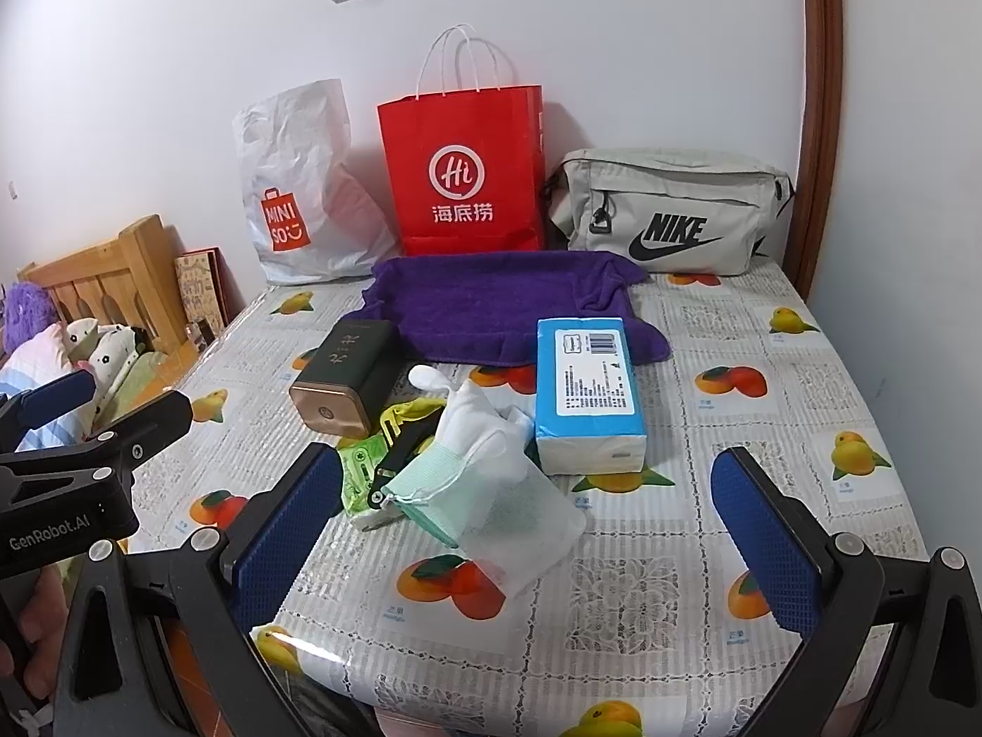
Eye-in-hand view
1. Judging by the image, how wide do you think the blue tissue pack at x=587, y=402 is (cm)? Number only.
8.7
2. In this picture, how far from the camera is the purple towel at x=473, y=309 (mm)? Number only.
583
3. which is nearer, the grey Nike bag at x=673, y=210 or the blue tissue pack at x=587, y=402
blue tissue pack
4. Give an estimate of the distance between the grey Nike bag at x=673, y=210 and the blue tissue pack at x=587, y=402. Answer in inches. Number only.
14.4
